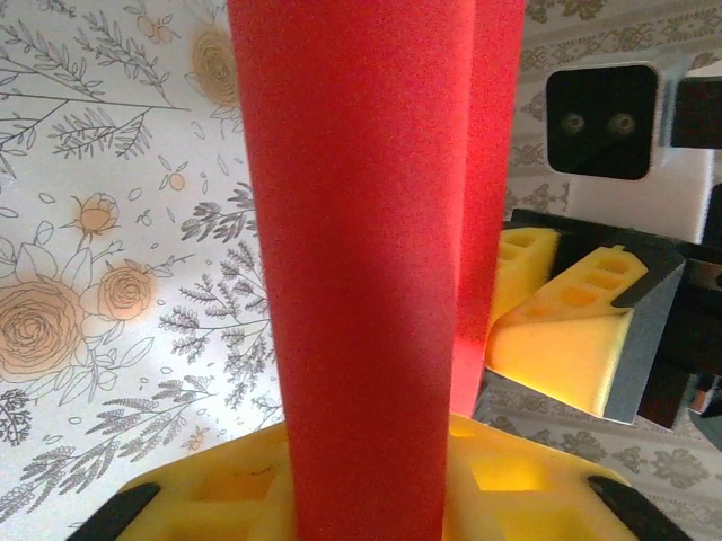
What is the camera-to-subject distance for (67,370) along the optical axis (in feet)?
0.632

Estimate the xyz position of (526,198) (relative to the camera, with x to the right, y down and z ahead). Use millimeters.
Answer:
(255, -114, 692)

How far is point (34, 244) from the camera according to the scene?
181 mm

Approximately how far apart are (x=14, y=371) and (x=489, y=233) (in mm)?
191

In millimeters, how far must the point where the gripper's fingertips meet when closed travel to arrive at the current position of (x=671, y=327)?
128

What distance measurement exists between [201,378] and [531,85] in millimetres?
633

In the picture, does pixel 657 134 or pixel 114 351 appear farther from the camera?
pixel 114 351

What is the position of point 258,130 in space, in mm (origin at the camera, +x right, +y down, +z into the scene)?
(-10, -14, 42)

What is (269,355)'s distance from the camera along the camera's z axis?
304mm

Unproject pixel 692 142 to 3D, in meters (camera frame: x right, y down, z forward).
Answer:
(0.112, -0.044, 0.149)

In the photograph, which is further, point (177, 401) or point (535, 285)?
point (177, 401)

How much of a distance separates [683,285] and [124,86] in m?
0.257

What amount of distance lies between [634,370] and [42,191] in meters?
0.232

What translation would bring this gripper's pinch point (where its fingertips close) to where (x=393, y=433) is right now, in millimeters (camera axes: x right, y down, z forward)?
(1, -16, -43)

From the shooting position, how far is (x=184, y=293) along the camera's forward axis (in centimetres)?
24.4

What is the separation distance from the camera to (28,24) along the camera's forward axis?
0.177m

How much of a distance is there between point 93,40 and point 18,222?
9.0 centimetres

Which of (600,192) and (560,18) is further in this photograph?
(560,18)

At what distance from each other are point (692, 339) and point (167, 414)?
0.243 m

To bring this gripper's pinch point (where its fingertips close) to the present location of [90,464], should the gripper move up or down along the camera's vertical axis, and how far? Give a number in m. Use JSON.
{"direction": "down", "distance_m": 0.056}

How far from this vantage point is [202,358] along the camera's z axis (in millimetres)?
256

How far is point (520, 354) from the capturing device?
126mm

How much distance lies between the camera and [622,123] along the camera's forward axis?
0.157m

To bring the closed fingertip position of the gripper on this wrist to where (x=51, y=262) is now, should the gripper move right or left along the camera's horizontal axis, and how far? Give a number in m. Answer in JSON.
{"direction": "left", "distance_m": 0.136}

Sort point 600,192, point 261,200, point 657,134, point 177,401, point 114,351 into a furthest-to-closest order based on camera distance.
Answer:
point 177,401 > point 114,351 > point 600,192 > point 657,134 > point 261,200

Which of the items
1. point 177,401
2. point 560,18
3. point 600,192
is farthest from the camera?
point 560,18

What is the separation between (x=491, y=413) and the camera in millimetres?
794
